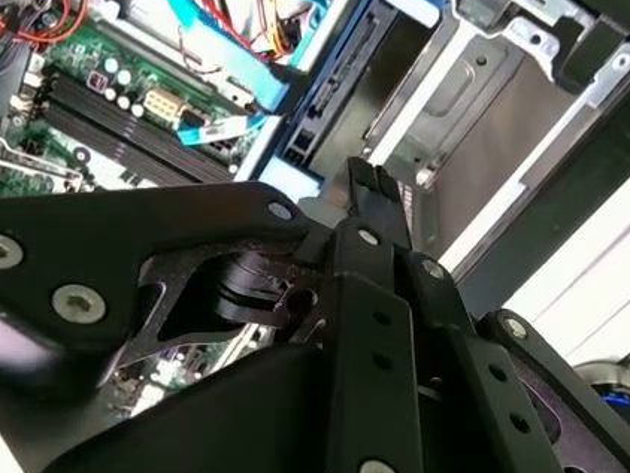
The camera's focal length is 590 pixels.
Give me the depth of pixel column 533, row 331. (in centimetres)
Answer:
approx. 12.5 cm
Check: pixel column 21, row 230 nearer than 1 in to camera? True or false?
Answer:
false
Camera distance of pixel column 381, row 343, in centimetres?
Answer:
approx. 8.9 cm
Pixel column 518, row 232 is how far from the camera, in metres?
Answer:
approx. 0.193 m
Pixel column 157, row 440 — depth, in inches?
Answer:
approx. 2.6 in
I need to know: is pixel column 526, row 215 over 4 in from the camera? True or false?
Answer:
true
